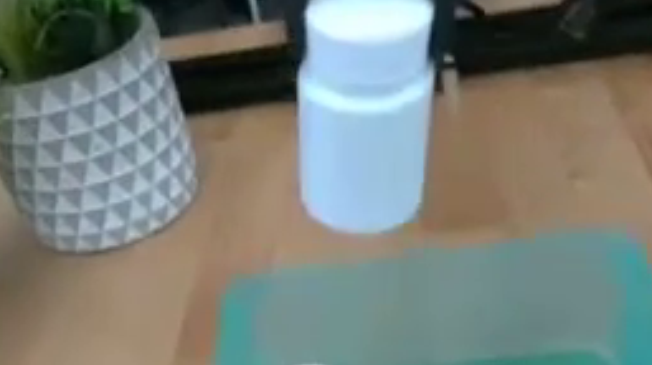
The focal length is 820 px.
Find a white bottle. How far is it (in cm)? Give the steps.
Position in the image: (369, 16)
Opposite edges: (298, 103), (430, 103)
Apparent size = 430 - 298 = 132 px
True size ≈ 4.0 cm
Distance from the camera = focal length * true size / apparent size = 820 * 4.0 / 132 = 24.8 cm
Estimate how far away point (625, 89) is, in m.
0.604
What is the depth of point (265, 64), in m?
0.717
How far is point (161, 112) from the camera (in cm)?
53.7
